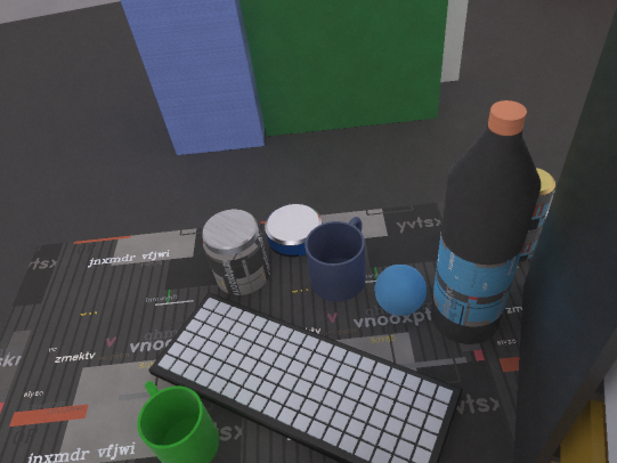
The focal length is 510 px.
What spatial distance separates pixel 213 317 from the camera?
68.1 cm

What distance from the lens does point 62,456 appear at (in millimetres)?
591

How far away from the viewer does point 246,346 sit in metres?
0.65

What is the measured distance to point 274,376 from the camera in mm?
612

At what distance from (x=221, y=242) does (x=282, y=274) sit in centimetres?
12.0

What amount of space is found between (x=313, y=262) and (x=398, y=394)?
0.630ft

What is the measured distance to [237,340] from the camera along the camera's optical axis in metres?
0.65

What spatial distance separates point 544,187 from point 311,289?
330 millimetres

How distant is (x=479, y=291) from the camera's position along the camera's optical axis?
1.814 ft

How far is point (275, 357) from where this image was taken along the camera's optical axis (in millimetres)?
630

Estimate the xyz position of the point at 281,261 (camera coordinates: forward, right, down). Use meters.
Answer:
(0.759, -0.040, 0.046)

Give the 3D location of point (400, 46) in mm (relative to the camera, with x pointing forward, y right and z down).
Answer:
(1793, 323, -644)

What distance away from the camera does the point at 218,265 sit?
67.6 cm
